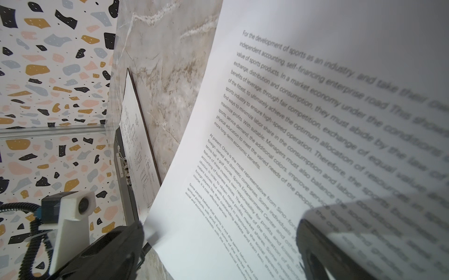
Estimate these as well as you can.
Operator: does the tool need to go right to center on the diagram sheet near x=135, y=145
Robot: nope
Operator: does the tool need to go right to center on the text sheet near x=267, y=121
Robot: yep
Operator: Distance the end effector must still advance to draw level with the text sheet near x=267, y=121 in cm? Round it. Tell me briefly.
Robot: Approximately 4 cm.
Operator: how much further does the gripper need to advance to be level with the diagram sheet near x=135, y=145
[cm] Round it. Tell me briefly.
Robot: 26 cm ahead.
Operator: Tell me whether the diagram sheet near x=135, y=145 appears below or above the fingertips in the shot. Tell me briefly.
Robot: The diagram sheet near x=135, y=145 appears above the fingertips in the shot.
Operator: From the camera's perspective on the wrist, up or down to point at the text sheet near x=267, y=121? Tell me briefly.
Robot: The gripper should go up.
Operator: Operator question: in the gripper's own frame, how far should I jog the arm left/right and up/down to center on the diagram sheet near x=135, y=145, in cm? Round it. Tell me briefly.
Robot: You'd move 19 cm left and 9 cm down.
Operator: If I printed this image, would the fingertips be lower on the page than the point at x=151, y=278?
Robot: Nope.
